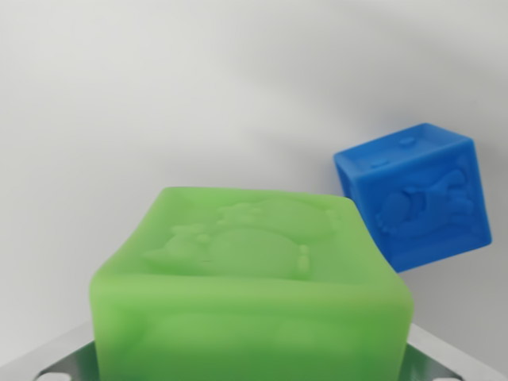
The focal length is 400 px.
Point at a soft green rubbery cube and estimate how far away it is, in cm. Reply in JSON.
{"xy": [272, 313], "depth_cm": 7.1}
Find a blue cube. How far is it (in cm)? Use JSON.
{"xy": [411, 180], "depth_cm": 17.6}
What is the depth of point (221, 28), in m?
0.200
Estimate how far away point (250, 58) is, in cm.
20.5
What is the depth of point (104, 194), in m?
0.224
